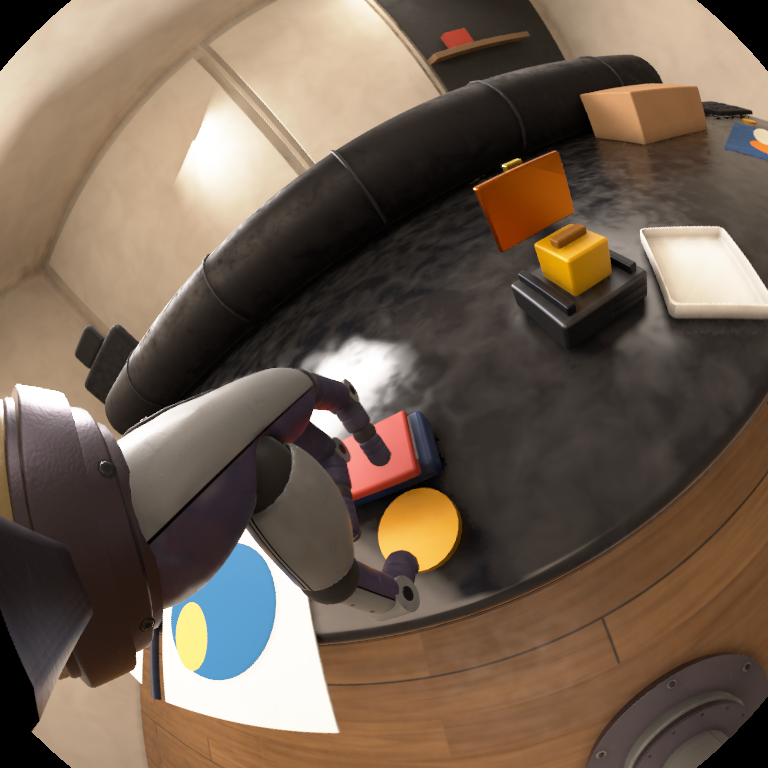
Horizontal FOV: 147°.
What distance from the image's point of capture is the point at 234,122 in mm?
1587

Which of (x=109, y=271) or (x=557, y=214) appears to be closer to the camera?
(x=557, y=214)

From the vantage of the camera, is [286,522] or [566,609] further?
[566,609]

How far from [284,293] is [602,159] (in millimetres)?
855

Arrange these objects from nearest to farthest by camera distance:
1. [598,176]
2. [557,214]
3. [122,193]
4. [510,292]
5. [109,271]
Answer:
1. [557,214]
2. [510,292]
3. [598,176]
4. [122,193]
5. [109,271]

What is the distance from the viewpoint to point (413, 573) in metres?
0.124

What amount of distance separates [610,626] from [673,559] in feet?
0.800

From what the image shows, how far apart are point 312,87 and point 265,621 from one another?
3012 mm

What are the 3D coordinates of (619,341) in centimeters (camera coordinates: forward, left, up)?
(19.2, -19.5, 3.5)

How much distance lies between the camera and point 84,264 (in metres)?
1.866

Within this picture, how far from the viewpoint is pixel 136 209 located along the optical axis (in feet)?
5.841

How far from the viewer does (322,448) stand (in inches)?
6.40

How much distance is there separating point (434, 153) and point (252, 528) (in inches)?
29.61

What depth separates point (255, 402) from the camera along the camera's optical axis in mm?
85

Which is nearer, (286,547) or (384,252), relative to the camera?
(286,547)

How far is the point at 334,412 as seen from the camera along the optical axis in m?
0.184

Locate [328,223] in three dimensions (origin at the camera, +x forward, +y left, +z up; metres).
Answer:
(0.614, 0.128, 0.371)

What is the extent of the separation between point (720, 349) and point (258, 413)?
1.000ft

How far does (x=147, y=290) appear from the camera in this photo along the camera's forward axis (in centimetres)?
230.9

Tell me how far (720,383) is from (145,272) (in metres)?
3.552

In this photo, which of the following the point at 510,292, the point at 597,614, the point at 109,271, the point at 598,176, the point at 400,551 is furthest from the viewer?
the point at 109,271

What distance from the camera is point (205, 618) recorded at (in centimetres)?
23.4

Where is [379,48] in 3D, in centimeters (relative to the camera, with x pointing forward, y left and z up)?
(134.9, 3.8, 281.5)
